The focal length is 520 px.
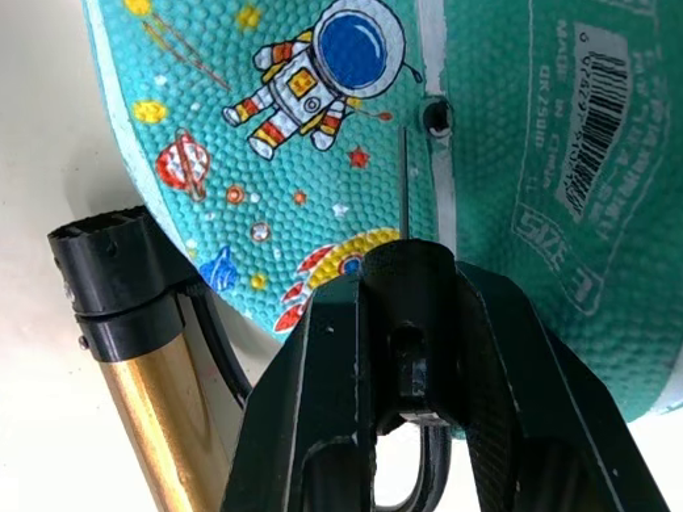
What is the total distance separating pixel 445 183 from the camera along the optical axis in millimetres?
119

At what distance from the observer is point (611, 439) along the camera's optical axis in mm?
60

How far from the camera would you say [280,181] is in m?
0.11

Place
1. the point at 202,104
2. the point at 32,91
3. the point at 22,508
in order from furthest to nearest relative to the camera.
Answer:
1. the point at 22,508
2. the point at 32,91
3. the point at 202,104

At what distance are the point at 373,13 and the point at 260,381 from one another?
7.8cm

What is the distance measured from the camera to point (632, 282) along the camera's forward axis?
0.247 ft

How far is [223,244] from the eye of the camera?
0.375ft

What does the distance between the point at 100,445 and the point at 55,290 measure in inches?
2.23

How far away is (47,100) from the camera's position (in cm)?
14.0

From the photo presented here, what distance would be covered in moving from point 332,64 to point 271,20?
17mm

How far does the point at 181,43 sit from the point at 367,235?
5.6 cm

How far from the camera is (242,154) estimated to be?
10.9cm

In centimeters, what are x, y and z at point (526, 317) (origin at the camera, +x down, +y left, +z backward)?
(0.9, -2.7, -7.4)

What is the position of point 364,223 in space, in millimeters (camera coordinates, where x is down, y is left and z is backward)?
(-7, -5, -121)

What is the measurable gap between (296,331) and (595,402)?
0.04 meters

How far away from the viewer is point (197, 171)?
0.11 meters

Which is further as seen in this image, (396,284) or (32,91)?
(32,91)

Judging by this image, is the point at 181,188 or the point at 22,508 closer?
the point at 181,188

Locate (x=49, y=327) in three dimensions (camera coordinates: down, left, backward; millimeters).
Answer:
(22, 89, -159)

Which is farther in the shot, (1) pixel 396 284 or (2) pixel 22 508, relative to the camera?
(2) pixel 22 508

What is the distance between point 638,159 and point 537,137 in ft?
0.08

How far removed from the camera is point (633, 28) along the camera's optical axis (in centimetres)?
6.7

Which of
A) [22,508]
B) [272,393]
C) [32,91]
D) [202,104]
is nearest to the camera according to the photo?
[272,393]
